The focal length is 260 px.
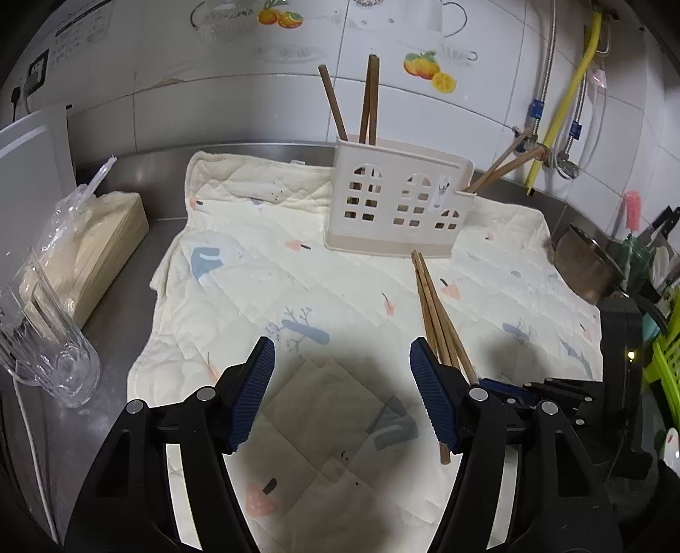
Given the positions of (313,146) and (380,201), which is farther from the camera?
(313,146)

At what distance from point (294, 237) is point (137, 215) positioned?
0.817 feet

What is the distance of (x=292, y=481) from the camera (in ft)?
0.434

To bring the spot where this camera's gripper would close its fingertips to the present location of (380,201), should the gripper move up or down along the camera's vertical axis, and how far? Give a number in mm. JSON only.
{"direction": "up", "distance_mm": 121}

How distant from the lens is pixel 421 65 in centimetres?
29.9

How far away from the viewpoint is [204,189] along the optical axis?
0.334 metres

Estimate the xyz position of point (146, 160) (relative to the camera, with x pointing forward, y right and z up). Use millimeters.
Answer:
(295, -307, 179)

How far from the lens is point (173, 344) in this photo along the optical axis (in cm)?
19.5

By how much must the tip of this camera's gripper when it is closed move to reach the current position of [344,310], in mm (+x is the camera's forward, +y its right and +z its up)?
(133, 3, -1)

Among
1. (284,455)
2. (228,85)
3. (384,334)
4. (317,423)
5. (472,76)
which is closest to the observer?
(284,455)

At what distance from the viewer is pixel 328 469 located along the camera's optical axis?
0.144m

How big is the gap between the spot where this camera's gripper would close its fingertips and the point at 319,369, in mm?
90

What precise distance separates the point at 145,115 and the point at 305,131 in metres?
0.275

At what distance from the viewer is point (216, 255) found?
286 mm

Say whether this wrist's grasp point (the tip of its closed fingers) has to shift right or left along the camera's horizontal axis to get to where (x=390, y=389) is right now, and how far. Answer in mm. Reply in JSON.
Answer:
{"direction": "right", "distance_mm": 41}

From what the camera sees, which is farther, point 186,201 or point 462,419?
point 186,201

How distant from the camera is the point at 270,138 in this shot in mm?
351

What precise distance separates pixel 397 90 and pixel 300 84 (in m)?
0.148

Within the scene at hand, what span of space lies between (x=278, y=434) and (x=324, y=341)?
0.315 ft

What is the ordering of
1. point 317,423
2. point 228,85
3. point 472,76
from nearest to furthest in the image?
point 317,423 → point 228,85 → point 472,76

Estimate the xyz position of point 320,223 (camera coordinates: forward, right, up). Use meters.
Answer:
(0.377, -0.032, 0.075)

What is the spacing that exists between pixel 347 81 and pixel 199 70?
22.6 cm

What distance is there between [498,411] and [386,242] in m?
0.287

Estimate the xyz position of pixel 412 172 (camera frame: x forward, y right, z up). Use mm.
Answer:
(274, 79, 116)

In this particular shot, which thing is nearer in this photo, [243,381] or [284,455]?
[243,381]

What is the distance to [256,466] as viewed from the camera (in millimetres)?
136

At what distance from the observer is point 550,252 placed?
46.7cm
